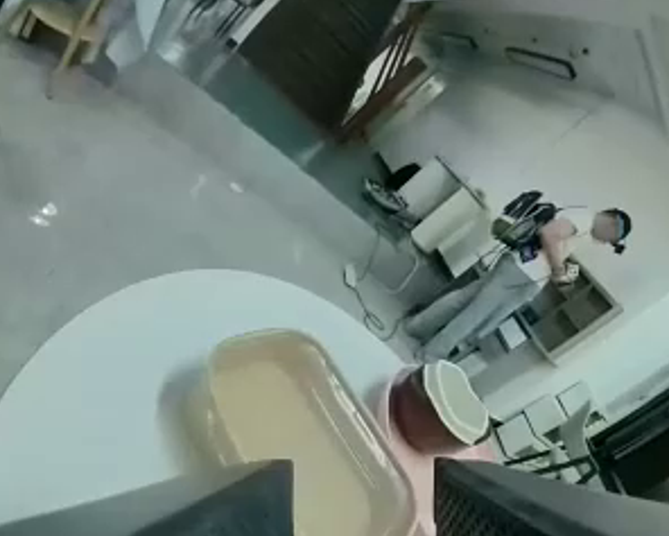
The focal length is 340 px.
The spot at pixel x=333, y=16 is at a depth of 482 centimeters.
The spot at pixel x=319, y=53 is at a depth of 456 centimeters.
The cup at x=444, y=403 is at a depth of 31 centimeters.
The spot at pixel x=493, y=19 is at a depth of 412 centimeters.
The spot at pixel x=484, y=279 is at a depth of 218 centimeters.
